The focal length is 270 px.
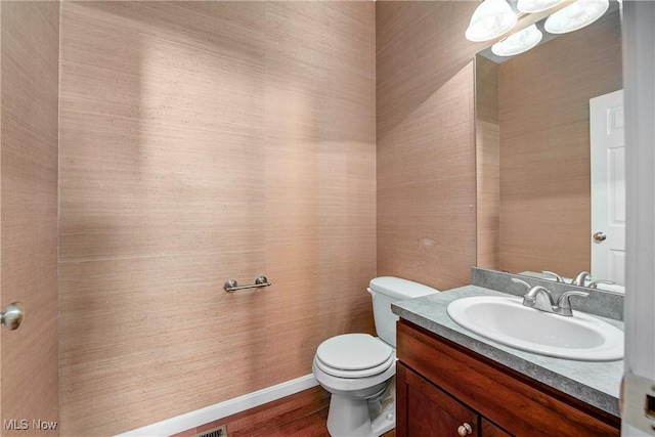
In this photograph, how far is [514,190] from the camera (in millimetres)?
1198

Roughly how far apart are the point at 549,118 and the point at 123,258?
1999mm

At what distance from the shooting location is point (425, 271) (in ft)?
5.23

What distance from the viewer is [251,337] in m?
1.57

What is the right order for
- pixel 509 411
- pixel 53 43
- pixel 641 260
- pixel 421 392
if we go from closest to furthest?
pixel 641 260, pixel 509 411, pixel 421 392, pixel 53 43

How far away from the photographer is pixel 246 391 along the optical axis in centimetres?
157

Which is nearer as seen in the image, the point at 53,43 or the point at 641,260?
the point at 641,260

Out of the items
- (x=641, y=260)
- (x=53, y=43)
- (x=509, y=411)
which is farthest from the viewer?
(x=53, y=43)

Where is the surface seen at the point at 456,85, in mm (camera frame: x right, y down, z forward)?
(682, -701, 1404)

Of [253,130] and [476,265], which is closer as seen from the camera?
[476,265]

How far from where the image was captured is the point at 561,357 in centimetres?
65

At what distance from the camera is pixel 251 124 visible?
157 cm

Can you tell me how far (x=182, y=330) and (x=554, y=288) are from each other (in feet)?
5.64

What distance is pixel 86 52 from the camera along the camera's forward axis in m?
1.22

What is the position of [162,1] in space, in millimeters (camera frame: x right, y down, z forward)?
(-838, -1100, 1352)

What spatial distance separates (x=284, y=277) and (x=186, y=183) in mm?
774

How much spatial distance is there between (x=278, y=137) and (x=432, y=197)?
99 cm

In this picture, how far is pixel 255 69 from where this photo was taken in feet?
5.19

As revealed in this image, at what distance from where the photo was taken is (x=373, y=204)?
1.99m

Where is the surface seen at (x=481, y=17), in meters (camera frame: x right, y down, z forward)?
(0.67, -0.87, 1.15)

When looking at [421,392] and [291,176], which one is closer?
[421,392]

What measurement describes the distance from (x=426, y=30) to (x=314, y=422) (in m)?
2.35

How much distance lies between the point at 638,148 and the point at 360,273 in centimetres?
175
